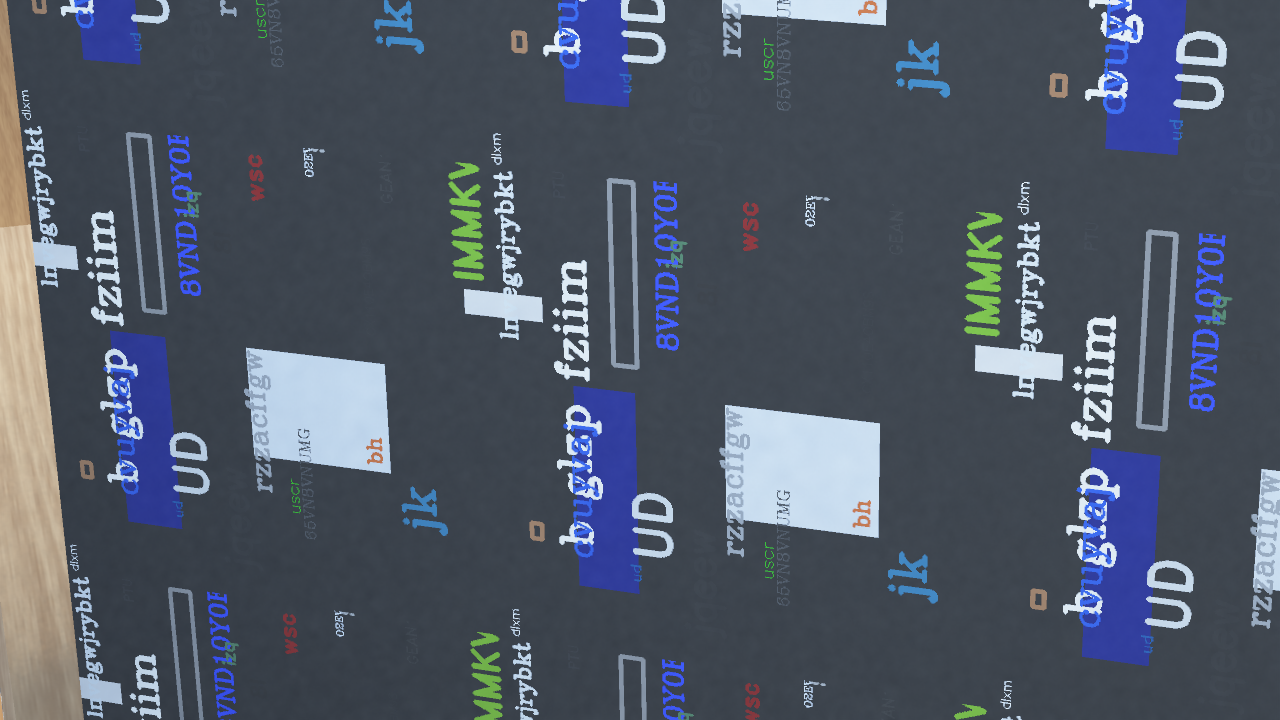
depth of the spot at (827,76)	30 cm
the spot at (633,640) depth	33 cm
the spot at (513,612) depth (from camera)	34 cm
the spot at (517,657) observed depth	34 cm
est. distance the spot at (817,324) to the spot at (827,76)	3 cm
